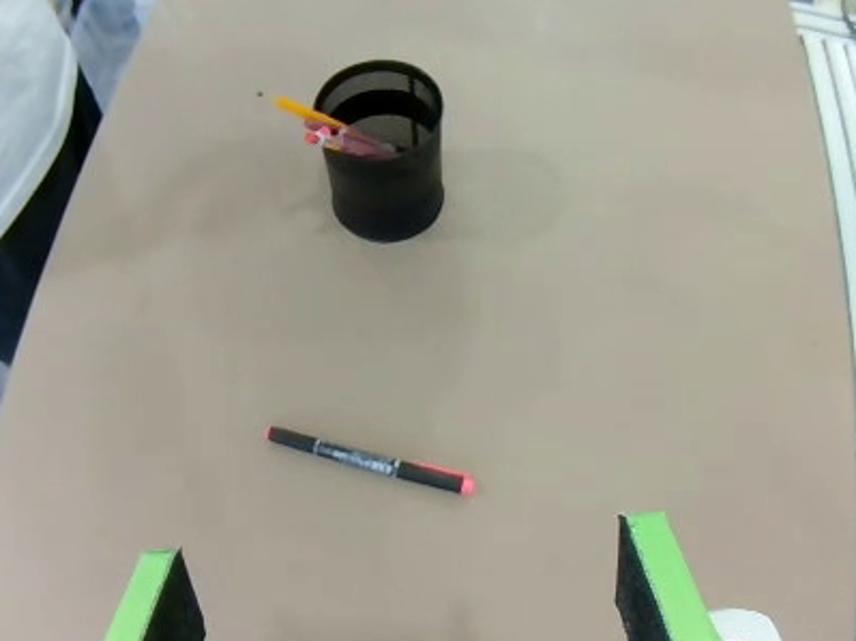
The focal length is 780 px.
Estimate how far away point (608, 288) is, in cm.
52.7
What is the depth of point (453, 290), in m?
0.53
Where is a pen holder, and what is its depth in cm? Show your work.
Position in the image: (387, 200)
Edges: (371, 64), (403, 239)
Span in pixels = sqrt((403 - 371)^2 + (239 - 64)^2) = 178 px
Physical span: about 12.4 cm
Distance from the camera = focal length * physical span / span in pixels = 780 * 12.4 / 178 = 54.3 cm
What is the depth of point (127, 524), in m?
0.48
